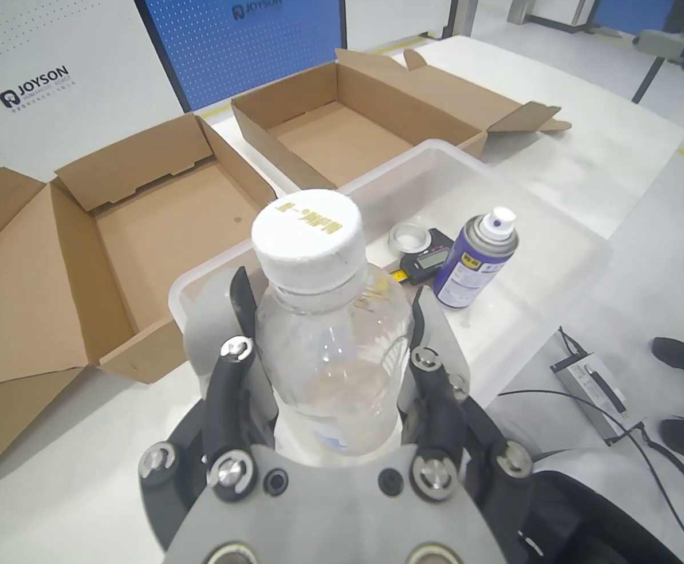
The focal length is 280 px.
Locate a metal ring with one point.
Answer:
[408,238]

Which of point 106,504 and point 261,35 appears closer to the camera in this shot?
point 106,504

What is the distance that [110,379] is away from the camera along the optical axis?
0.254m

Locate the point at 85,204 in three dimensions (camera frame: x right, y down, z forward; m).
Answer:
(-0.364, -0.110, 0.360)

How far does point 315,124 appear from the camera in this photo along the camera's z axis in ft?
1.614

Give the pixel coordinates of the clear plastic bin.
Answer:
[549,225]

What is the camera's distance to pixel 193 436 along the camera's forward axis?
75mm

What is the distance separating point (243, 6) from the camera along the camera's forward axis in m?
1.794

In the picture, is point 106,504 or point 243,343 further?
point 106,504

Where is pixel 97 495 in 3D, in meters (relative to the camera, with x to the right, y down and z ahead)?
(-0.207, 0.180, 0.201)

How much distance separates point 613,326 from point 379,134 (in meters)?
1.205

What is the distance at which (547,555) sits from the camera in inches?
20.11

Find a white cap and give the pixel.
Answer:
[306, 238]

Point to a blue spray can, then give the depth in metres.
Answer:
(476, 261), 0.217 metres

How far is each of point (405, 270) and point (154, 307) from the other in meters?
0.281

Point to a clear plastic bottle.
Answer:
(331, 365)

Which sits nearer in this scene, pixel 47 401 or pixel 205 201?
pixel 47 401

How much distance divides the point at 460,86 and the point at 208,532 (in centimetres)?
73.8

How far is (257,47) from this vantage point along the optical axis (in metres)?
2.040

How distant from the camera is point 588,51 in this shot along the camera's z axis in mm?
2760

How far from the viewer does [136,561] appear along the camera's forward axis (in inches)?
6.99

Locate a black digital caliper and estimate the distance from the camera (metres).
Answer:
(431, 259), 0.304 metres

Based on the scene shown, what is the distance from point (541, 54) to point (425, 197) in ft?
12.285
